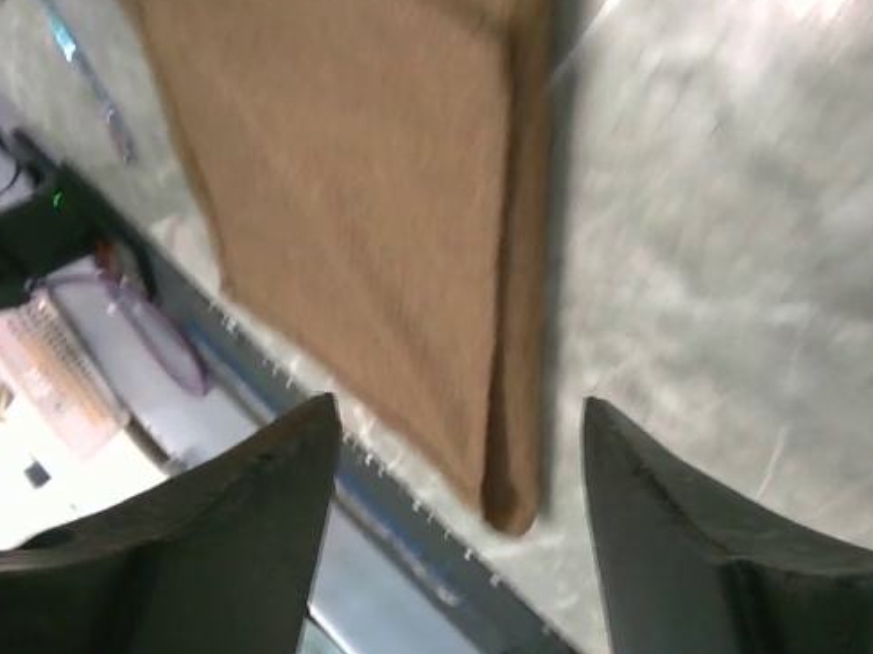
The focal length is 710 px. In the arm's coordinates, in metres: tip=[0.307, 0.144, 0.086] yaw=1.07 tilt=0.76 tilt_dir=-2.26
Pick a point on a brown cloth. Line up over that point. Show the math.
Brown cloth: pixel (350, 52)
Going straight down, the gripper lands at: (651, 259)
Offset right in the image ≈ -0.110 m
Offset up in the image ≈ 0.030 m
Image right, in the arm's axes = (cos(yaw), sin(yaw)) = (cos(1.07), sin(1.07)) = (0.480, 0.877)
Image up, in the arm's axes = (-sin(yaw), cos(yaw)) = (-0.877, 0.480)
Move = offset right · image right + offset up · image up = -0.110 · (0.480, 0.877) + 0.030 · (-0.877, 0.480) = (-0.079, -0.082) m
New position = tip + move = (0.307, 0.144) + (-0.079, -0.082) = (0.228, 0.062) m
Distance to move = √((-0.079)² + (-0.082)²) = 0.114 m
Already lined up (within 0.02 m)? 0.114 ≥ 0.02, so no
